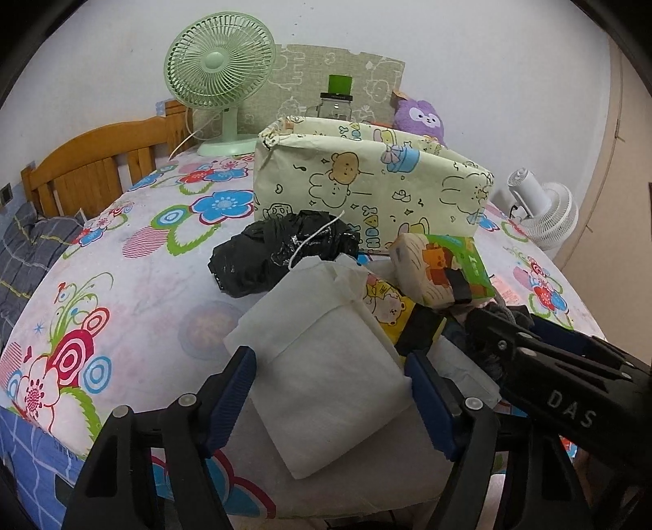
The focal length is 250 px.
Prompt: So how far away from us is the spot at pixel (351, 297) in this picture? Tell me briefly.
Response: Roughly 11.4 centimeters from the viewpoint.

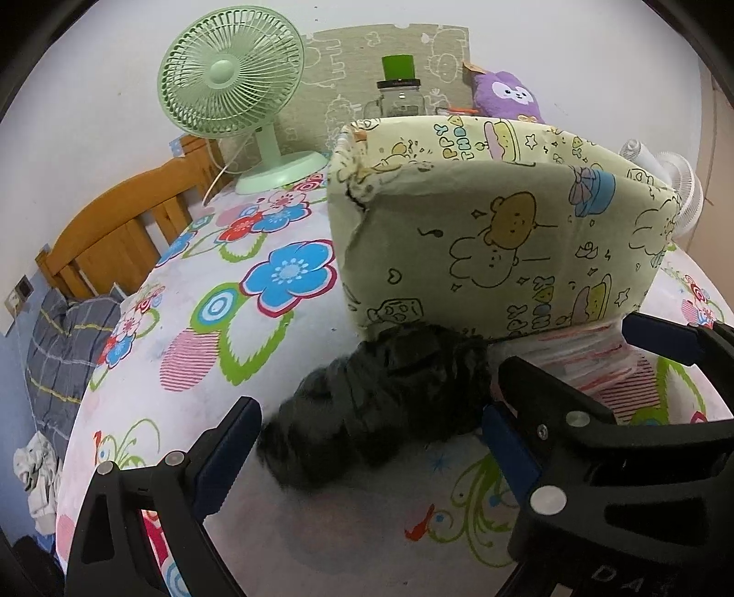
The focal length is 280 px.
Prompt: So how far away from us is the spot at pixel (478, 488) in this picture? Tell me briefly.
Response: Roughly 9.8 centimeters from the viewpoint.

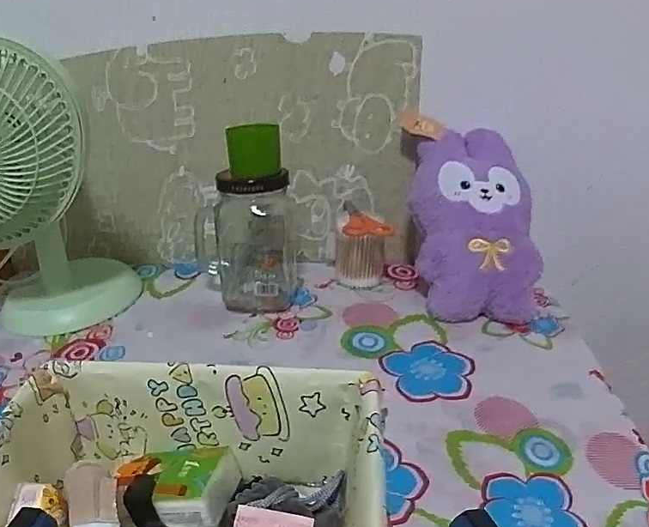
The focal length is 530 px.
Prompt: So how far away from us is the spot at pixel (370, 322) in this picture? Tell me briefly.
Response: Roughly 52.2 centimeters from the viewpoint.

